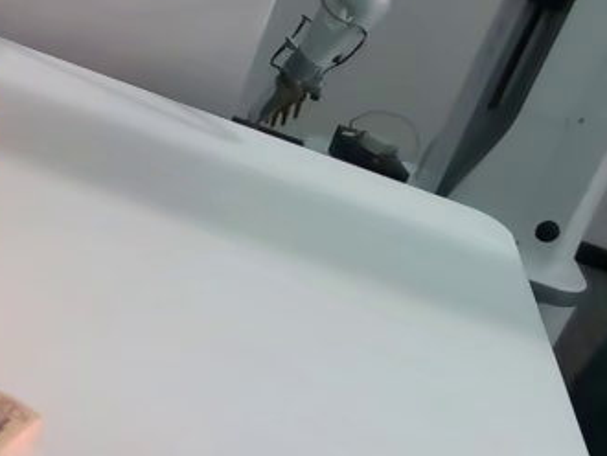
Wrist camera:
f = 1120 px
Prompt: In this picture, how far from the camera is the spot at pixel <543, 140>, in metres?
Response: I'd say 2.039 metres.

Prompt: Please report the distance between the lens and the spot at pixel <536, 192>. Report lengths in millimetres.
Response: 2078 millimetres from the camera.

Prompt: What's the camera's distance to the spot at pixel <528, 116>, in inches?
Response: Around 79.8 inches.

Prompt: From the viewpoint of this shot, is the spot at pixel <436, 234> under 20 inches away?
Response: No

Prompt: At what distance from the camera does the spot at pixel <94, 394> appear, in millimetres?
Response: Looks like 431 millimetres.

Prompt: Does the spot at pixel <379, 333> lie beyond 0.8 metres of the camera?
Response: No

